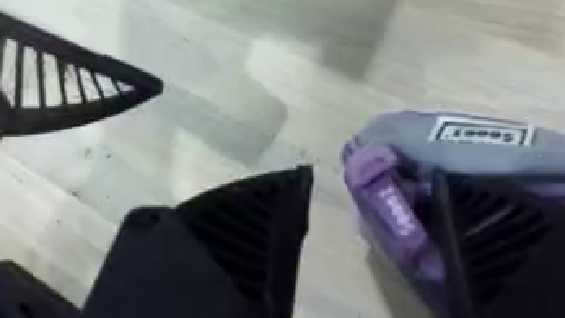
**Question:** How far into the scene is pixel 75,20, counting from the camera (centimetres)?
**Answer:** about 41.3 cm

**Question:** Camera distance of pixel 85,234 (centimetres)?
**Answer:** about 39.9 cm

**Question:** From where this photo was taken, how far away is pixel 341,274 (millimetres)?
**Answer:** about 311 mm

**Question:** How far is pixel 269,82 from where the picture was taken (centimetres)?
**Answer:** about 33.8 cm

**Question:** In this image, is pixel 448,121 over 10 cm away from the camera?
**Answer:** yes

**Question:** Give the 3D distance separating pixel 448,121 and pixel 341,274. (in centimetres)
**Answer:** about 11.2 cm

